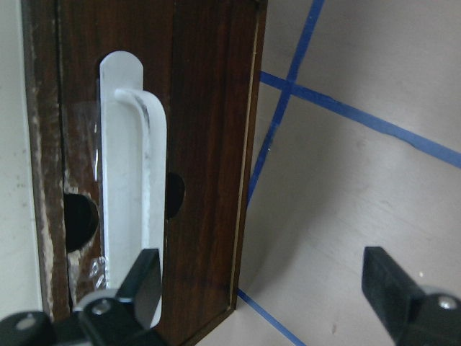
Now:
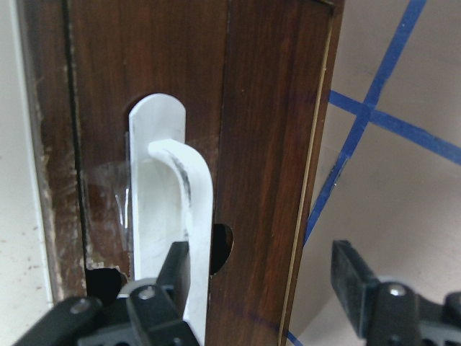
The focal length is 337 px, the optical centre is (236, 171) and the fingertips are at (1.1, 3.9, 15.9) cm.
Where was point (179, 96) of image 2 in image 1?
[138, 56]
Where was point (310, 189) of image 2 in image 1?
[249, 155]
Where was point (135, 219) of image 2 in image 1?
[103, 153]
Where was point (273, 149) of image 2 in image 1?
[215, 115]
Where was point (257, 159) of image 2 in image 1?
[202, 121]
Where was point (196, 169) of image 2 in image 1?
[153, 105]
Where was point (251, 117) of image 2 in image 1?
[196, 84]
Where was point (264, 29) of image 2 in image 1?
[204, 13]
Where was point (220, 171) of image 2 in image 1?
[172, 127]
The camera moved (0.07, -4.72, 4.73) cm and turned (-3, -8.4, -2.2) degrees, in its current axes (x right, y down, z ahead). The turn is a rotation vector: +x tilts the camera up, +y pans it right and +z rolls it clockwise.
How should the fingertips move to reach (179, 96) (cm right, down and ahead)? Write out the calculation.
Same point in image 1: (138, 56)
Lens distortion: small
Without the rotation = (138, 56) rotated by (3, 8.4, 2.2) degrees = (193, 37)
Disparity in y = 37 - 96 = -59 px
Pixels from centre = 37 - 171 = -134 px
Depth = (focal length * move down - pixels from centre * move ahead) / disparity = (337 * (-4.72) - (-134) * 4.73) / (-59) = (-1590.64 - (-633.82)) / (-59) = -956.82 / (-59) = 16.2 cm
Right of the camera = (x - centre x) * depth / focal length = (179 - 236) * 16.2 / 337 = -2.7 cm
Down from the camera = (y - centre y) * depth / focal length = (96 - 171) * 16.2 / 337 = -3.6 cm
Offset = (right, down, depth) - fingertips = (-2.7, -3.6, 16.2) - (1.1, 3.9, 15.9) = (-3.8, -7.5, 0.3) cm
If I closed now, would that point be between the fingertips? no
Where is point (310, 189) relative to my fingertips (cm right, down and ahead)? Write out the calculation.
Same point in image 1: (249, 155)
Lens distortion: small
Without the rotation = (249, 155) rotated by (3, 8.4, 2.2) degrees = (300, 138)
Disparity in y = 138 - 189 = -51 px
Pixels from centre = 138 - 171 = -33 px
Depth = (focal length * move down - pixels from centre * move ahead) / disparity = (337 * (-4.72) - (-33) * 4.73) / (-51) = (-1590.64 - (-156.09)) / (-51) = -1434.55 / (-51) = 28.1 cm
Right of the camera = (x - centre x) * depth / focal length = (310 - 236) * 28.1 / 337 = 6.2 cm
Down from the camera = (y - centre y) * depth / focal length = (189 - 171) * 28.1 / 337 = 1.5 cm
Offset = (right, down, depth) - fingertips = (6.2, 1.5, 28.1) - (1.1, 3.9, 15.9) = (5.1, -2.4, 12.2) cm
If I closed now, would that point be between the fingertips? no
